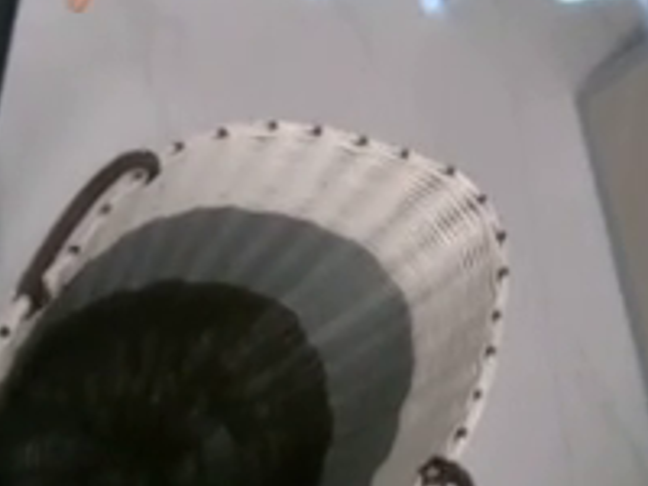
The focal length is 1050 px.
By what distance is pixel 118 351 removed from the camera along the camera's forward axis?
114.4 centimetres

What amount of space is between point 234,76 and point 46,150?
28.2cm

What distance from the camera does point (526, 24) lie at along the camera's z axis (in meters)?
1.618

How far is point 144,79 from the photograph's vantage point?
4.385 feet

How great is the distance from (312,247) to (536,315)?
0.506 meters

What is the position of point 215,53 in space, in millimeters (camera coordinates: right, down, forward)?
(-149, -256, 1392)

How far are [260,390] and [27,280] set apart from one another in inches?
20.01

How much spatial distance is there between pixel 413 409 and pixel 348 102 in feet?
2.030

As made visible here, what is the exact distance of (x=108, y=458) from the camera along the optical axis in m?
1.133

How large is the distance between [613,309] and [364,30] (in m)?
0.518

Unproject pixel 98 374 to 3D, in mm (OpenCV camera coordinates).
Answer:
(-251, 143, 1146)

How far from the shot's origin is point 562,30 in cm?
164.1

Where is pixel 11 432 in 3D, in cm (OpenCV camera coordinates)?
(-33.0, 19.8, 108.3)

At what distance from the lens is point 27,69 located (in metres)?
1.279

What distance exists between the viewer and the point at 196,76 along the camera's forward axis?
53.85 inches

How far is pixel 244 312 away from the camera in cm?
111.9

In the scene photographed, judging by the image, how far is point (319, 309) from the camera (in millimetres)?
1084
